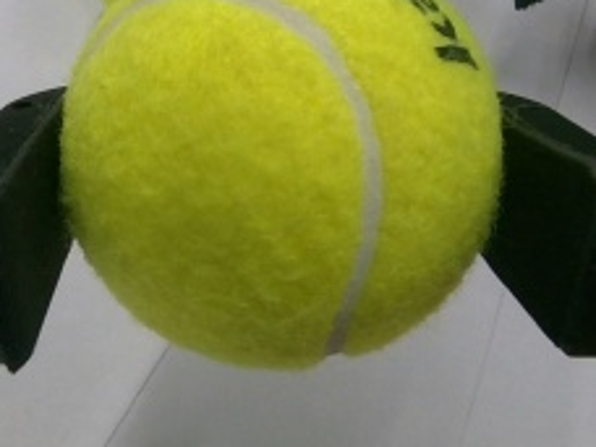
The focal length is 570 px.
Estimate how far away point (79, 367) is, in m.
0.17
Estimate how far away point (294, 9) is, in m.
0.07
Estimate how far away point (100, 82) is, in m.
0.08
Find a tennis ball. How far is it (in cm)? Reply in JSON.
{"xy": [281, 139], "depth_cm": 7.2}
